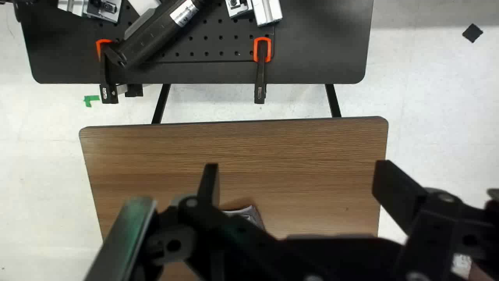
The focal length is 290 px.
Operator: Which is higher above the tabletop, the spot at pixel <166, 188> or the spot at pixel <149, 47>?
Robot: the spot at pixel <149, 47>
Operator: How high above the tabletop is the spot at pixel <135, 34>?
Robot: 50 mm
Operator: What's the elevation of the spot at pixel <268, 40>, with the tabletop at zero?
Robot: 15 mm
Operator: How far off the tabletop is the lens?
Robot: 539 mm
